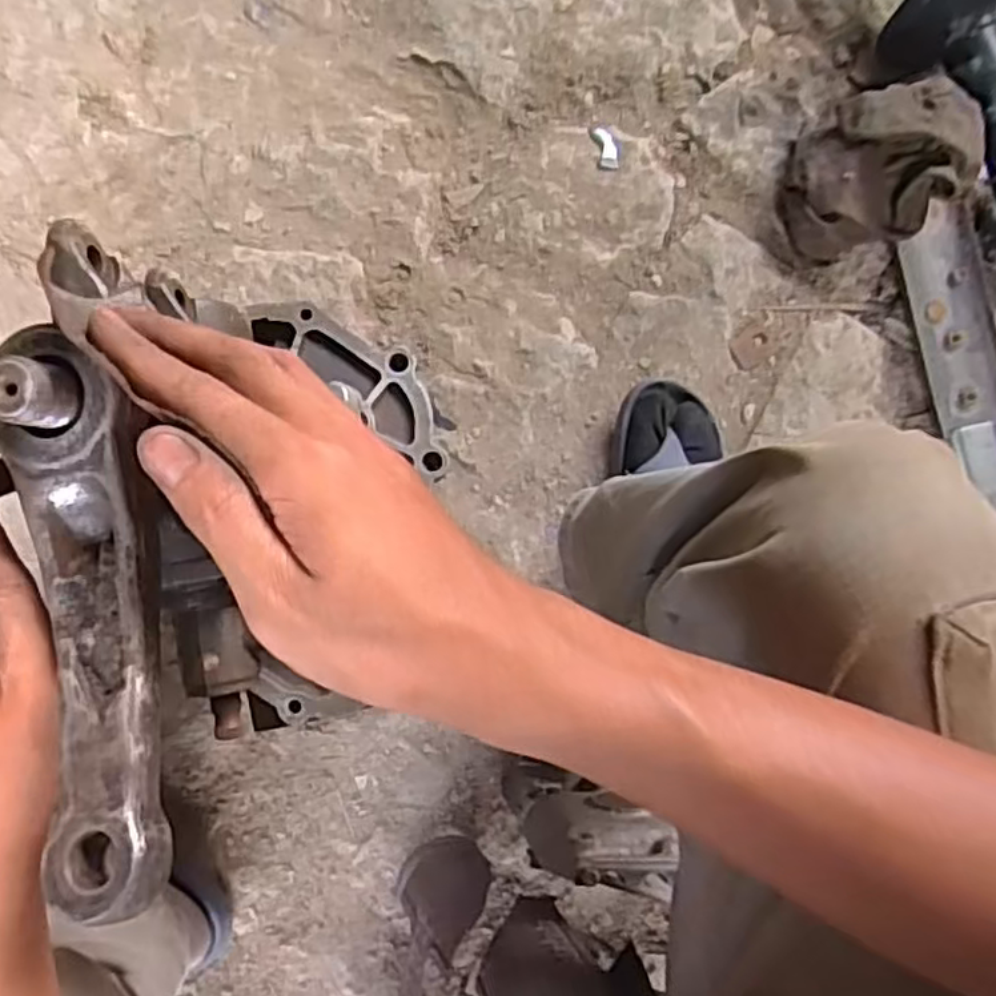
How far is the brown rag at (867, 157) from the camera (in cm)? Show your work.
Opposite edges: (776, 198), (984, 128)
Actual span ≈ 20.9 cm
Apparent span = sqrt((984 - 776)^2 + (198 - 128)^2) = 219 px
Focal length ≈ 840 px
Depth = focal length * actual span / apparent span = 840 * 20.9 / 219 = 80.2 cm
